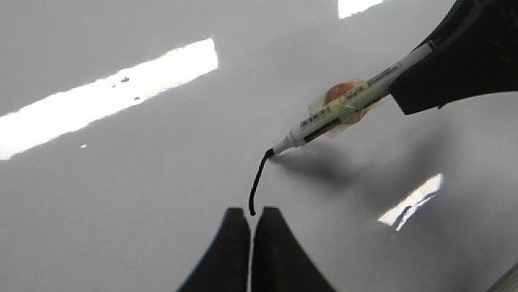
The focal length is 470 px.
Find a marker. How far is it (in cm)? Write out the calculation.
Position in the image: (358, 100)
Edges: (347, 91), (361, 115)
Span in the image = sqrt((361 - 347)^2 + (115 - 91)^2) = 28 px
Physical span ≈ 1.8 cm
Distance from the camera = focal length * physical span / span in the image = 470 * 1.8 / 28 = 30.2 cm
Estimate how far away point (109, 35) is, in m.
0.329
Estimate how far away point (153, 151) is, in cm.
30.0
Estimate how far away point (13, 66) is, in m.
0.296
